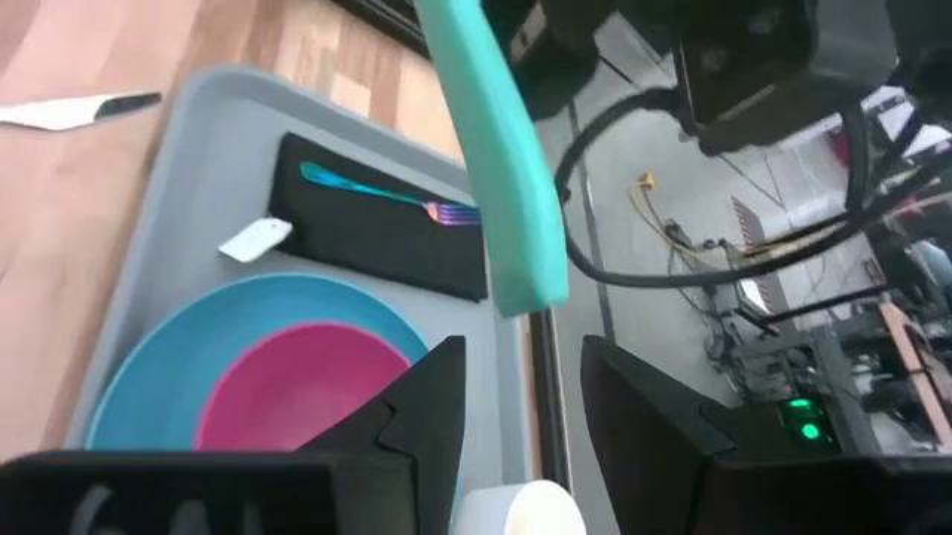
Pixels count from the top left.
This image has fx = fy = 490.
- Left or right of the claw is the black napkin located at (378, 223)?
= left
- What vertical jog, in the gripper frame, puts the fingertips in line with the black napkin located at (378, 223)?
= down 6.5 cm
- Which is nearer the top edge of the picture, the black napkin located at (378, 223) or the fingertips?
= the black napkin located at (378, 223)
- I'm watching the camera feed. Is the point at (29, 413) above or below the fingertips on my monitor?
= below
